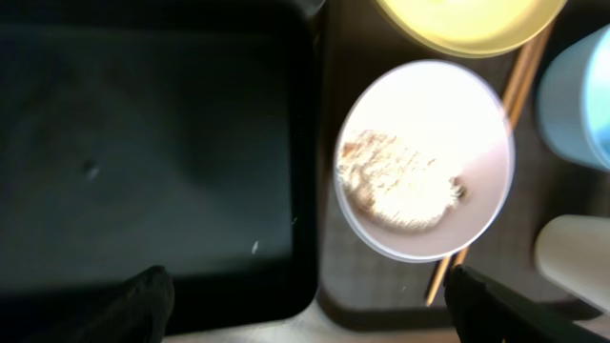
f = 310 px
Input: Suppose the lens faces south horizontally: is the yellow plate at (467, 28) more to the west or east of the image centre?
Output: West.
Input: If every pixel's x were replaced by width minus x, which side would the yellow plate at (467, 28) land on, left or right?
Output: Left.
